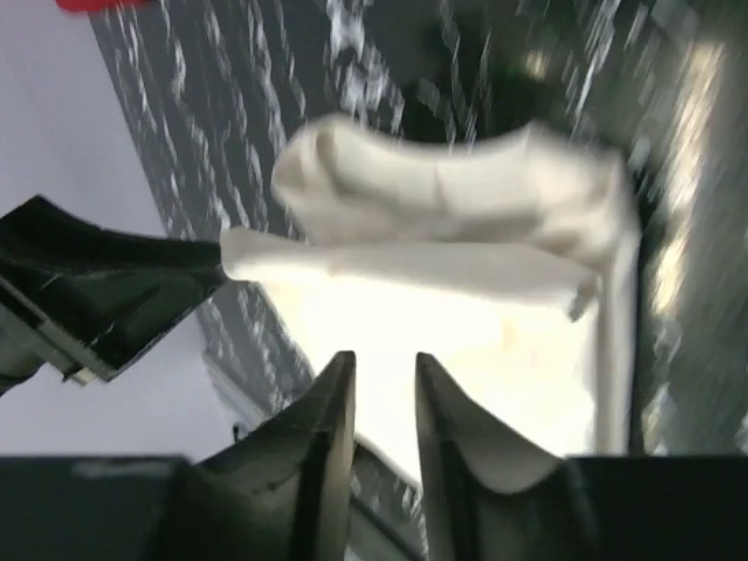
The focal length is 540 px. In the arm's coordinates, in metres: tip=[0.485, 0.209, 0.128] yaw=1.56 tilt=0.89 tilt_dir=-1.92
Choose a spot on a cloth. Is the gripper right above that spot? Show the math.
Cloth: pixel (484, 256)
Going straight down, the gripper lands at: (586, 240)
Gap right in the image ≈ -0.033 m
Gap up in the image ≈ -0.015 m
Image right, in the arm's axes = (cos(yaw), sin(yaw)) = (cos(1.56), sin(1.56)) = (0.011, 1.000)
Image up, in the arm's axes = (-sin(yaw), cos(yaw)) = (-1.000, 0.011)
Move = gap right × image right + gap up × image up = -0.033 × (0.011, 1.000) + (-0.015) × (-1.000, 0.011) = (0.015, -0.033) m
Goal = tip + move = (0.485, 0.209) + (0.015, -0.033) = (0.500, 0.176) m
Distance to move = √(0.015² + (-0.033)²) = 0.036 m
Lined up (within 0.02 m)? 0.036 ≥ 0.02, so no
